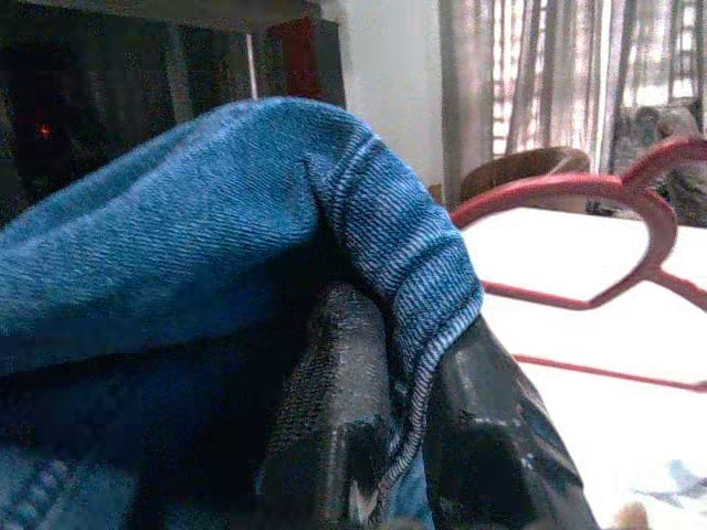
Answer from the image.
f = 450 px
depth reading for the folded denim hem near [377, 220]: 7.6 cm.
more distant of the surface at [453, 394] / the surface at [660, 401]: The surface at [660, 401].
the surface at [192, 236] camera range: 7.2 cm.
the surface at [351, 367] camera depth: 6.3 cm.
the surface at [488, 374] range from camera: 6.3 cm.
the surface at [404, 451] observed depth: 7.4 cm.
